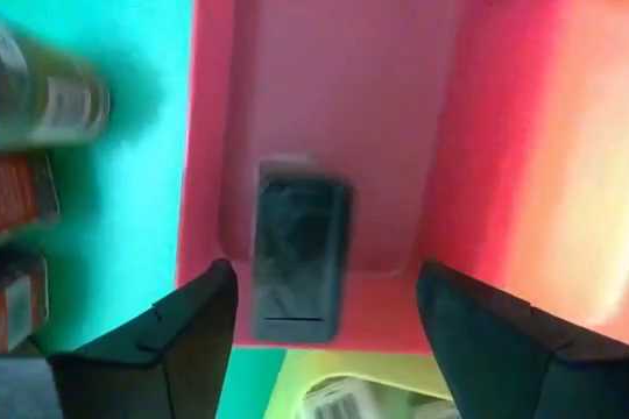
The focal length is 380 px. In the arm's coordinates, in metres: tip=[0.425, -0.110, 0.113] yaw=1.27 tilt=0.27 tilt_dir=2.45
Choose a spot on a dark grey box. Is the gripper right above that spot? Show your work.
Dark grey box: at (299, 262)
Going straight down, the gripper lands at: (316, 265)
Offset right in the picture: about -0.006 m
Offset up in the picture: about 0.001 m
Picture right, in the arm's axes = (cos(yaw), sin(yaw)) = (cos(1.27), sin(1.27)) = (0.296, 0.955)
Picture up, in the arm's axes = (-sin(yaw), cos(yaw)) = (-0.955, 0.296)
Move = offset right * picture right + offset up * picture up = -0.006 * (0.296, 0.955) + 0.001 * (-0.955, 0.296) = (-0.003, -0.005) m
Goal = tip + move = (0.425, -0.110) + (-0.003, -0.005) = (0.422, -0.115) m
Distance to move = sqrt((-0.003)^2 + (-0.005)^2) = 0.006 m
Lined up (within 0.02 m)? 0.006 < 0.02, so yes
